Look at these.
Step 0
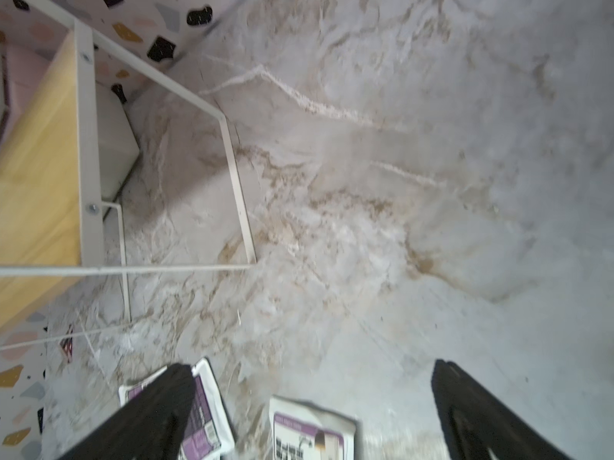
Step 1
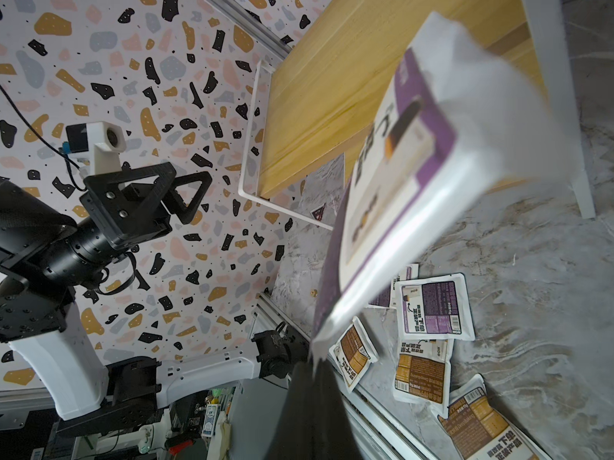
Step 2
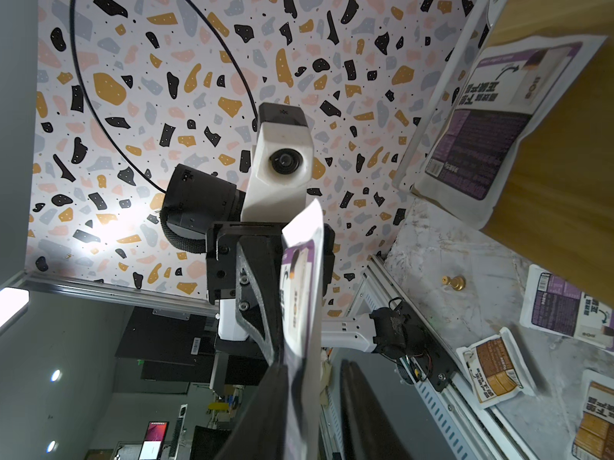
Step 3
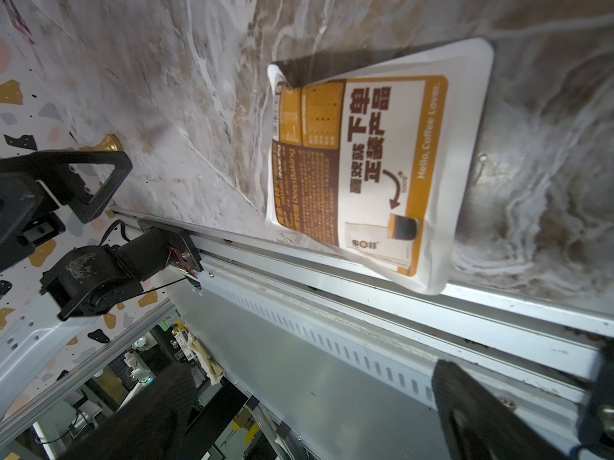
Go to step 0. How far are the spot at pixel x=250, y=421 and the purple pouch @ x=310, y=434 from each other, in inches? 3.2 in.
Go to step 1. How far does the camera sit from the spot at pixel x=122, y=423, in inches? 17.4 in.
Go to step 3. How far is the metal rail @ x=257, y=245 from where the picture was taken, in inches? 10.4 in.
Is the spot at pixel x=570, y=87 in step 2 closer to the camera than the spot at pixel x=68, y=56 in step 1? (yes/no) Yes.
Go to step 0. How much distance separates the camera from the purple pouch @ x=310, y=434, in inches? 9.6 in.
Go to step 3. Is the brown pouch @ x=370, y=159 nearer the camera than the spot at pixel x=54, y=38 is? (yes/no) Yes.
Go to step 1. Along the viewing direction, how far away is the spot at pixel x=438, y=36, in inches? 2.8 in.
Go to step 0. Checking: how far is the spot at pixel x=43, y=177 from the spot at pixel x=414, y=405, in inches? 13.6 in.
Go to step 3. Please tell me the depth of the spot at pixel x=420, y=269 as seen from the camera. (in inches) 4.7 in.
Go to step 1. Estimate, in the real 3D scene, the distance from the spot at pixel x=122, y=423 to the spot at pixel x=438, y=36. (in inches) 24.3 in.
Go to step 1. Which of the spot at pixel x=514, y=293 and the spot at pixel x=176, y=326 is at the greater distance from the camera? The spot at pixel x=176, y=326.
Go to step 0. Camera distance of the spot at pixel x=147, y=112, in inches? 18.6 in.
